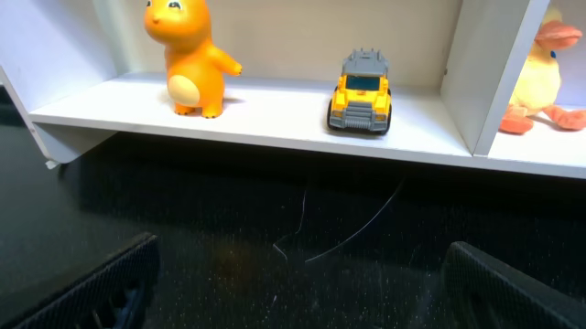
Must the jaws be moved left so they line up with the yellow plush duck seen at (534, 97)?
no

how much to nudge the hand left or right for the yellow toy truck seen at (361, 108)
5.7 cm right

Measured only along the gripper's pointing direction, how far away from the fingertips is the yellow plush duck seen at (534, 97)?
24.4 cm

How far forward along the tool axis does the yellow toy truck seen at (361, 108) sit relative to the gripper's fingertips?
20.8 cm

